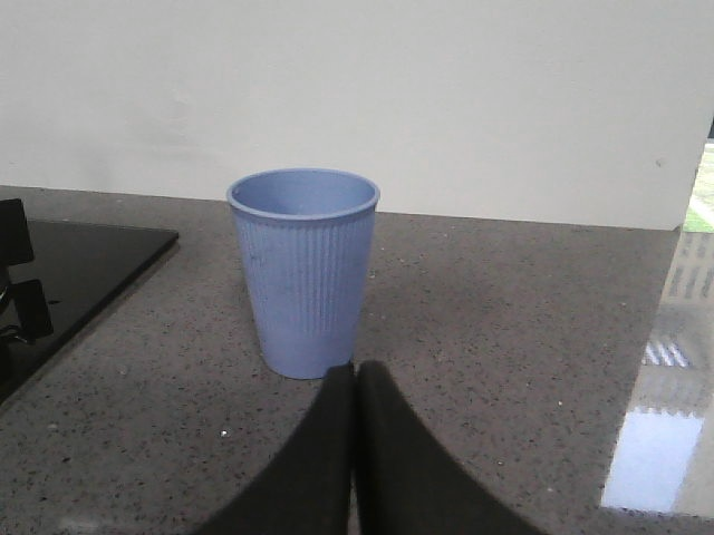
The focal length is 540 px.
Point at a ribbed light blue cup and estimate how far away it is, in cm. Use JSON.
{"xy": [304, 220], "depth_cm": 25.5}
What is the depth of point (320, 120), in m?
0.543
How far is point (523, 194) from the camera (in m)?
0.539
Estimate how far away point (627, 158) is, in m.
0.510
